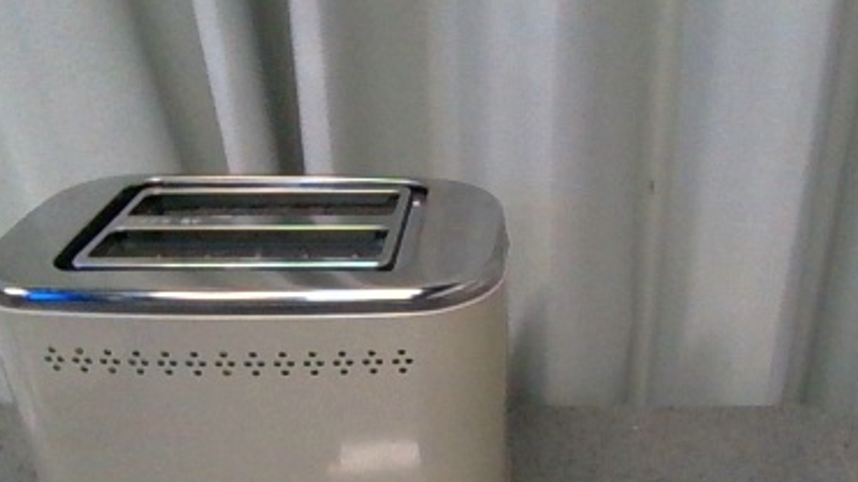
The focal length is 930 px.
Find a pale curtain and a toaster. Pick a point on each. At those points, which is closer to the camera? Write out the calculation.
Pale curtain: pixel (805, 89), depth ≈ 53.6 cm
Toaster: pixel (260, 392), depth ≈ 42.3 cm
Comparison: 42.3 < 53.6
Closer to the camera: toaster
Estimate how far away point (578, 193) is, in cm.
58.5
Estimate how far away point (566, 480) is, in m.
0.583
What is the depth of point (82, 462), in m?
0.449
